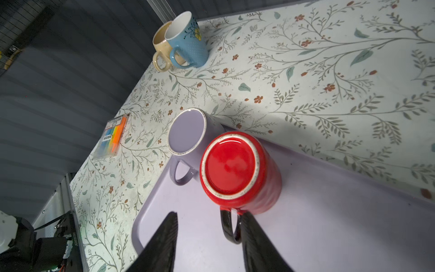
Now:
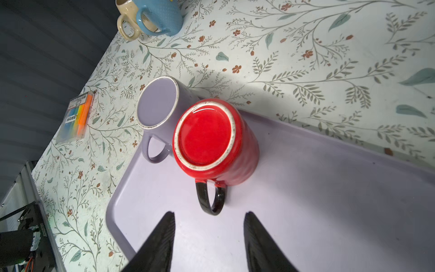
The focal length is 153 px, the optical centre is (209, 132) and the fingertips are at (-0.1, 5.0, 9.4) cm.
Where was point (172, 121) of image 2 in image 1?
[198, 149]
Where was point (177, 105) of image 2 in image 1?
[205, 135]
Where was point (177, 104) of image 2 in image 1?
[204, 134]
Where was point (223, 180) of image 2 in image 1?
[246, 210]
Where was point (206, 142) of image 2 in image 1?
[232, 171]
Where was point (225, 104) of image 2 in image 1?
[249, 137]
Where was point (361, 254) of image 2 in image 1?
out of view
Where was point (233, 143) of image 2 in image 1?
[258, 175]
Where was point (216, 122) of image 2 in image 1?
[241, 153]
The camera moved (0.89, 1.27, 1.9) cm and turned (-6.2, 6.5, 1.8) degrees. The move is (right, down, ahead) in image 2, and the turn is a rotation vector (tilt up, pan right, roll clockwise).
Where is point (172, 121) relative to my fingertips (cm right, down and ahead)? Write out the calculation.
Same point in image 1: (198, 149)
Lens distortion: small, but non-square pixels can throw off triangulation
Estimated depth ≈ 18.6 cm
Right of the camera = (x − centre x) × depth ÷ focal length = (172 − 209) × 18.6 ÷ 153 = -4.5 cm
Down from the camera = (y − centre y) × depth ÷ focal length = (121 − 132) × 18.6 ÷ 153 = -1.3 cm
Offset = (right, down, depth) − fingertips = (-4.5, -1.3, 18.6) − (-0.1, 5.0, 9.4) = (-4.4, -6.3, 9.2) cm
Between the fingers? no
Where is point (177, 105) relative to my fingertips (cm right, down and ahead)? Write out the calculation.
Same point in image 1: (205, 135)
Lens distortion: small, but non-square pixels can throw off triangulation
Estimated depth ≈ 18.6 cm
Right of the camera ≈ -3.9 cm
Down from the camera ≈ -3.0 cm
Offset = (right, down, depth) − fingertips = (-3.9, -3.0, 18.6) − (-0.1, 5.0, 9.4) = (-3.8, -8.0, 9.2) cm
Between the fingers? no
